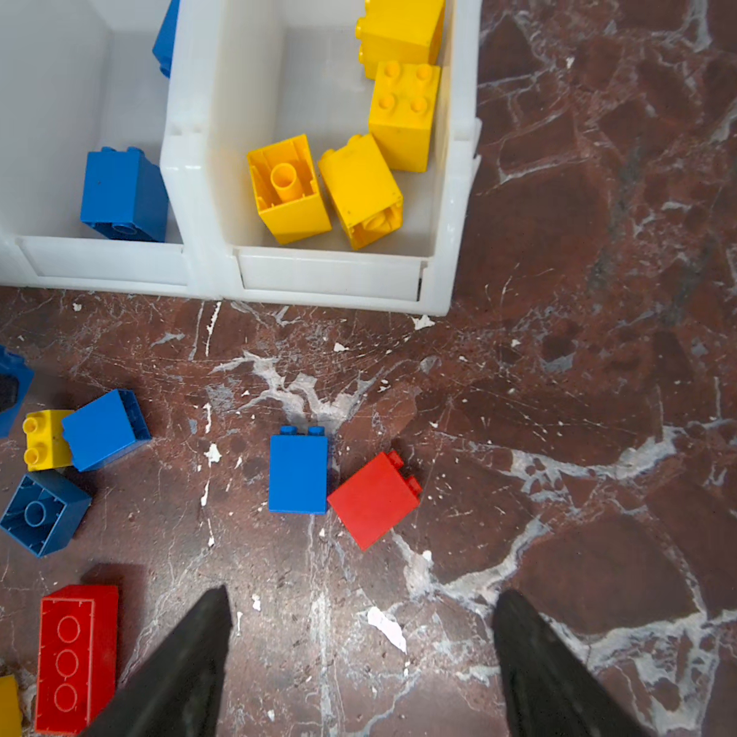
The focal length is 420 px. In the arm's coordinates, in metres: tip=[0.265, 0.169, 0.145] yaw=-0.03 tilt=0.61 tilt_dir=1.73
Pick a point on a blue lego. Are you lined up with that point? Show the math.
Blue lego: at (107, 431)
Where the gripper would land if lowered straight down: (391, 507)
Error right in the image ~ -0.163 m
Error up in the image ~ 0.035 m
Image right, in the arm's axes = (cos(yaw), sin(yaw)) = (cos(-0.03), sin(-0.03)) = (1.000, -0.030)
Image up, in the arm's axes = (-sin(yaw), cos(yaw)) = (0.030, 1.000)
Move = error right * image right + error up * image up = -0.163 * (1.000, -0.030) + 0.035 * (0.030, 1.000) = (-0.162, 0.040) m
Target = tip + move = (0.265, 0.169) + (-0.162, 0.040) = (0.103, 0.209) m
Distance to move = sqrt((-0.162)**2 + 0.040**2) = 0.167 m
Lined up (within 0.02 m)? 0.167 >= 0.02, so no
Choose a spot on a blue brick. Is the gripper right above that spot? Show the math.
Blue brick: at (299, 454)
Where the gripper would land if lowered straight down: (391, 507)
Error right in the image ~ -0.049 m
Error up in the image ~ 0.025 m
Image right, in the arm's axes = (cos(yaw), sin(yaw)) = (cos(-0.03), sin(-0.03)) = (1.000, -0.030)
Image up, in the arm's axes = (-sin(yaw), cos(yaw)) = (0.030, 1.000)
Move = error right * image right + error up * image up = -0.049 * (1.000, -0.030) + 0.025 * (0.030, 1.000) = (-0.048, 0.026) m
Target = tip + move = (0.265, 0.169) + (-0.048, 0.026) = (0.217, 0.195) m
Distance to move = sqrt((-0.048)**2 + 0.026**2) = 0.055 m
Lined up (within 0.02 m)? 0.055 >= 0.02, so no
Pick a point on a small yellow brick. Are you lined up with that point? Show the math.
Small yellow brick: at (49, 454)
Where the gripper would land if lowered straight down: (391, 507)
Error right in the image ~ -0.195 m
Error up in the image ~ 0.022 m
Image right, in the arm's axes = (cos(yaw), sin(yaw)) = (cos(-0.03), sin(-0.03)) = (1.000, -0.030)
Image up, in the arm's axes = (-sin(yaw), cos(yaw)) = (0.030, 1.000)
Move = error right * image right + error up * image up = -0.195 * (1.000, -0.030) + 0.022 * (0.030, 1.000) = (-0.194, 0.028) m
Target = tip + move = (0.265, 0.169) + (-0.194, 0.028) = (0.071, 0.197) m
Distance to move = sqrt((-0.194)**2 + 0.028**2) = 0.196 m
Lined up (within 0.02 m)? 0.196 >= 0.02, so no
